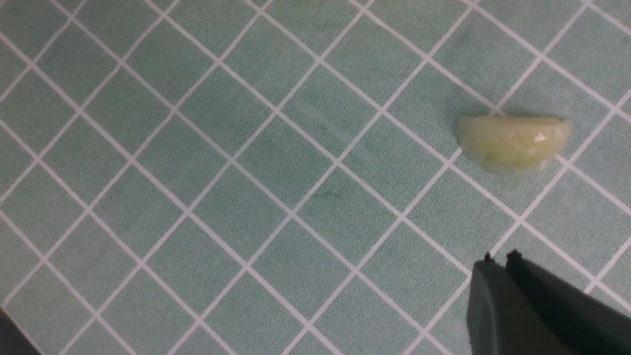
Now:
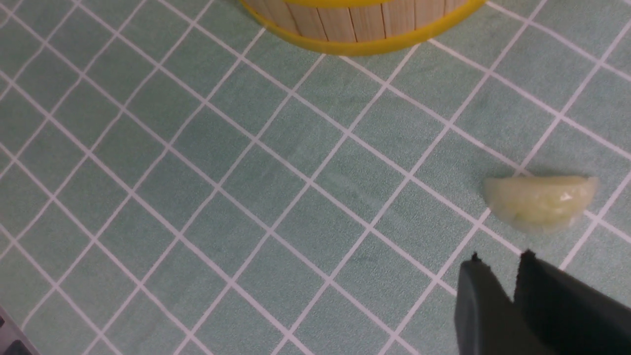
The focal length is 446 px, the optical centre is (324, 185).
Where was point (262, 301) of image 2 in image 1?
[219, 233]
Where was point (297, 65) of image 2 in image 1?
out of view
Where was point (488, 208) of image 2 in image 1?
[459, 147]
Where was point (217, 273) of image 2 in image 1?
[172, 202]
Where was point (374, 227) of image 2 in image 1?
[342, 161]
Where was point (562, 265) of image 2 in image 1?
[529, 210]
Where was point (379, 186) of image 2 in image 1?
[350, 119]
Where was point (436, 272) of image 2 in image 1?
[401, 210]
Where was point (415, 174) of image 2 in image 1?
[388, 109]
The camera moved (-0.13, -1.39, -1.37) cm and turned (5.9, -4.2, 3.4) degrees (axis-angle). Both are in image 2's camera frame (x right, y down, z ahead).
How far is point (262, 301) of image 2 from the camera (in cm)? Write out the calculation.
In image 1: (219, 233)
Lens distortion: small
Corrected for the turn = (219, 233) rotated by (-5.9, 4.2, -3.4) degrees = (256, 284)
Shift in y = 284 - 301 = -17 px
Pixels from centre = 284 - 185 = 99 px
Depth = (focal length * move down - pixels from centre * move ahead) / shift = (446 * (-1.39) - 99 * (-1.37)) / (-17) = (-619.94 - (-135.63)) / (-17) = -484.31 / (-17) = 28.5 cm
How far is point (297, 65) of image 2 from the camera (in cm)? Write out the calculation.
In image 1: out of view, so can't triangulate
Depth: about 30.9 cm
